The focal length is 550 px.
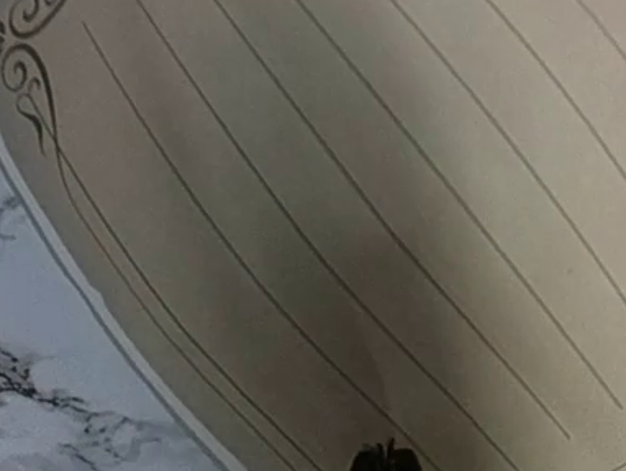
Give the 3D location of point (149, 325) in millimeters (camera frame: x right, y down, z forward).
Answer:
(-33, 18, 109)

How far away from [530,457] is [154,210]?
0.292ft

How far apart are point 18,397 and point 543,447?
0.12m

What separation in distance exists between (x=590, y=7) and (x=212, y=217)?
0.267 ft

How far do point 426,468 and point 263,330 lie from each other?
43mm

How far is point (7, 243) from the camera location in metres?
0.11

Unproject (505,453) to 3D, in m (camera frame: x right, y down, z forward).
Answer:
(0.037, 0.044, 0.100)

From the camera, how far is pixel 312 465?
0.351ft

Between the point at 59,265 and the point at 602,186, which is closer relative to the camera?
the point at 602,186

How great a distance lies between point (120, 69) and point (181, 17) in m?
0.02

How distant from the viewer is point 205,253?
106mm

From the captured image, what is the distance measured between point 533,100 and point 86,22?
91 mm

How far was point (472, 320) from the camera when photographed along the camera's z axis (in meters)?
0.10

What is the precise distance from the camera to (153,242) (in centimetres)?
10.7

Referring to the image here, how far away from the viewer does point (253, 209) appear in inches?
4.07

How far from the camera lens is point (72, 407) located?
0.11 meters

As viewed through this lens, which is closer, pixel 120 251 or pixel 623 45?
pixel 623 45

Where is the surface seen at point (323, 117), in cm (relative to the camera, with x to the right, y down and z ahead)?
(0.2, -2.1, 9.9)

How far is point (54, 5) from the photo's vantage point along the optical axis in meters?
0.11

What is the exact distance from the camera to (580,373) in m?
0.10
